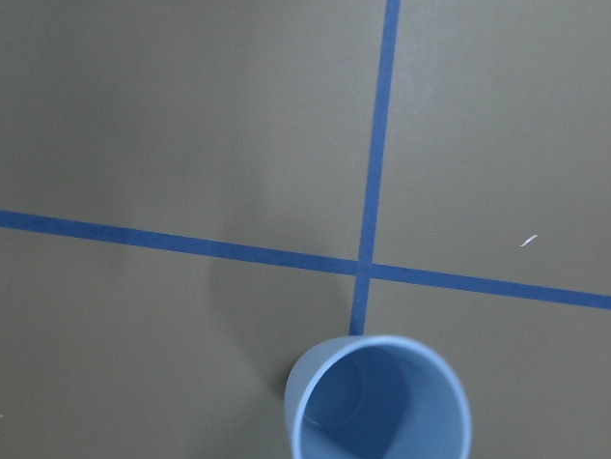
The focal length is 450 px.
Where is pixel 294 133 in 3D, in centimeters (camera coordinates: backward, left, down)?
(-29.6, 0.7, -6.3)

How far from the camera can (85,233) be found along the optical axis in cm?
27.2

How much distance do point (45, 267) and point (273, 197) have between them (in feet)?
0.468

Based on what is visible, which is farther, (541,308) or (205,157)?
(541,308)

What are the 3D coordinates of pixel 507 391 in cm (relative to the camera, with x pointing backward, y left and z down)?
(-30.8, -13.9, 11.2)

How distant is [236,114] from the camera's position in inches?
11.44

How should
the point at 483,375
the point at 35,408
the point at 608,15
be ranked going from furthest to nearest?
the point at 608,15 → the point at 483,375 → the point at 35,408

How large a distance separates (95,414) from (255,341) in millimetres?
103

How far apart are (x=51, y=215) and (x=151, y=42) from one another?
124mm

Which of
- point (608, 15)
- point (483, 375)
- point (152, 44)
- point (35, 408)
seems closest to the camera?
point (35, 408)

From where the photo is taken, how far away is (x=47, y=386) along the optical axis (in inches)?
10.35

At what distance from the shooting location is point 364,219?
30.0 cm

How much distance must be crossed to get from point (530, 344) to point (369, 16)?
25.3cm

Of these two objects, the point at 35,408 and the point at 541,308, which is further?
the point at 541,308

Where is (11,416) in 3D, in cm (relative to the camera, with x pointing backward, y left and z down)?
(-25.9, 17.1, 10.9)

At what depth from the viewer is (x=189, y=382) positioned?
276 millimetres

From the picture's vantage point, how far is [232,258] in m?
0.284

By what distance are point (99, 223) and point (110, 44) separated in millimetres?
112

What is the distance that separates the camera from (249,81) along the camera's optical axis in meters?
0.293

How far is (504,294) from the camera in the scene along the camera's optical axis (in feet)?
1.023

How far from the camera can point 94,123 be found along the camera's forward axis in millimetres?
277

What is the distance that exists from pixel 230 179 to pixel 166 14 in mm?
113
